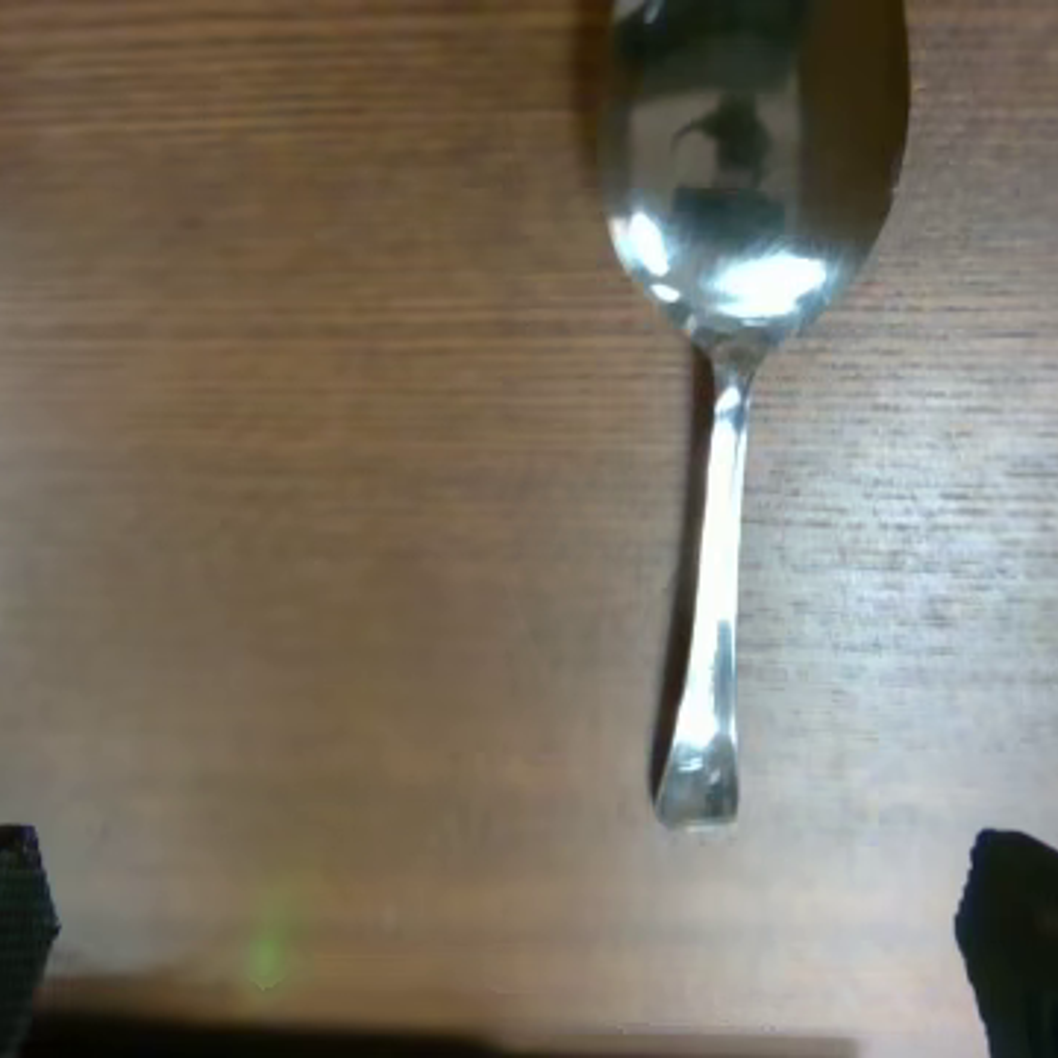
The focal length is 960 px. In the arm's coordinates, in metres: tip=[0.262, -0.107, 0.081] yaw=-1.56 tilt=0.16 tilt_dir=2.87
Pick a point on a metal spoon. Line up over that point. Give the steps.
Metal spoon: at (753, 130)
Spot straight below the gripper: (519, 443)
Error right in the image ≈ 0.030 m
Error up in the image ≈ 0.056 m
Image right, in the arm's axes = (cos(yaw), sin(yaw)) = (cos(-1.56), sin(-1.56)) = (0.011, -1.000)
Image up, in the arm's axes = (-sin(yaw), cos(yaw)) = (1.000, 0.011)
Move = error right · image right + error up · image up = 0.030 · (0.011, -1.000) + 0.056 · (1.000, 0.011) = (0.056, -0.029) m
New position = tip + move = (0.262, -0.107) + (0.056, -0.029) = (0.318, -0.136) m
Distance to move = √(0.056² + (-0.029)²) = 0.063 m
Lined up before the move (within 0.02 m)? 0.063 ≥ 0.02, so no
